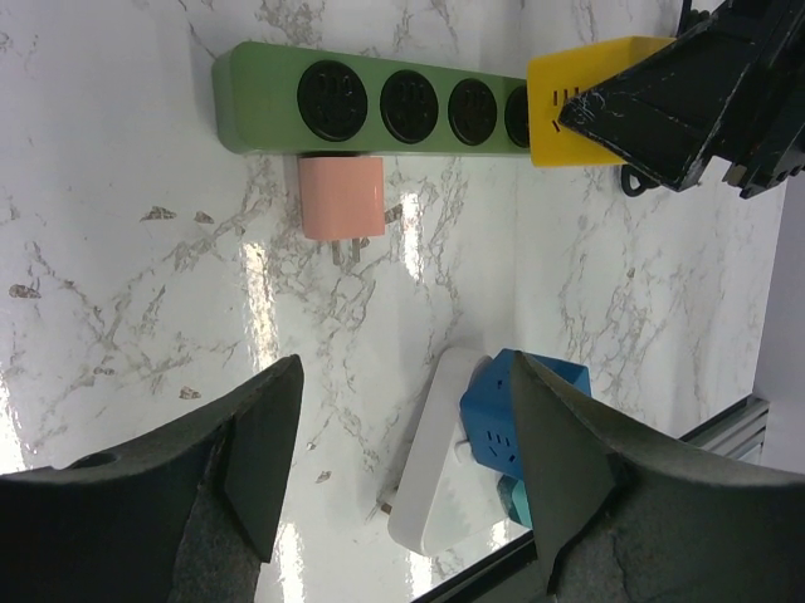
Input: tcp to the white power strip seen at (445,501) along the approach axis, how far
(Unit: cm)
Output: 2.2
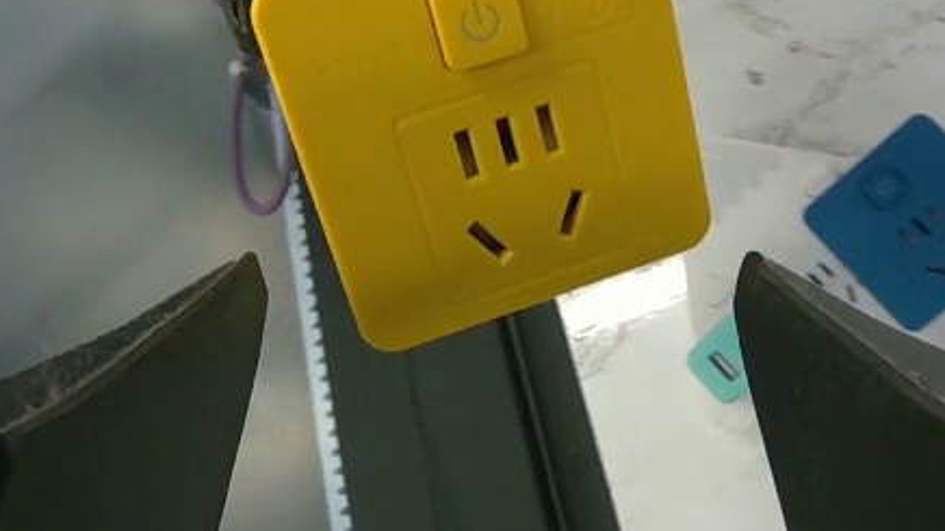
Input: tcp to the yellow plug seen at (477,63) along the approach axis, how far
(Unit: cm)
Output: 0.7
